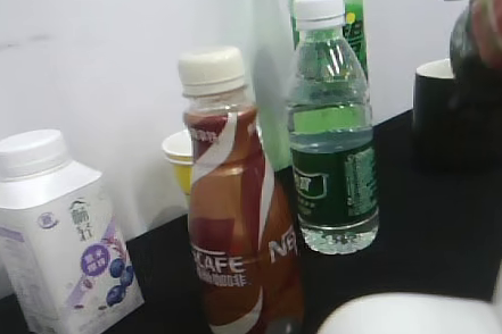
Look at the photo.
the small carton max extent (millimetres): 127
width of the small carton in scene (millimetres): 70
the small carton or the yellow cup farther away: yellow cup
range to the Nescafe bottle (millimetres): 280
